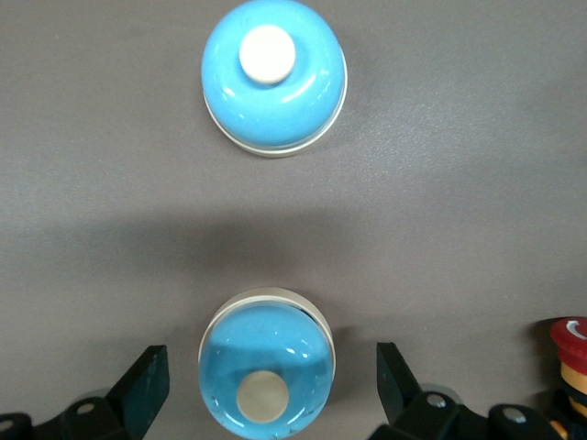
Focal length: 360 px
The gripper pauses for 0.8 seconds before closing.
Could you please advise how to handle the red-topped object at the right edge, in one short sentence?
Grip it gently around its sides and keep it upright so it doesn't tip over.
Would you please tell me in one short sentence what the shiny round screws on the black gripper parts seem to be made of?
They seem to be made of metal.
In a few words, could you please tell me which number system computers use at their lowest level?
Binary, or base two
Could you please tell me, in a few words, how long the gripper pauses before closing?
0.8 seconds
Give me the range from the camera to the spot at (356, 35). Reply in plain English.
16.2 centimetres.
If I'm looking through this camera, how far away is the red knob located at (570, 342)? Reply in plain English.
15.0 centimetres from the camera.
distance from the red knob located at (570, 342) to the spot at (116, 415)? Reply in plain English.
Around 17.8 centimetres, point to point.
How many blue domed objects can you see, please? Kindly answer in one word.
Two
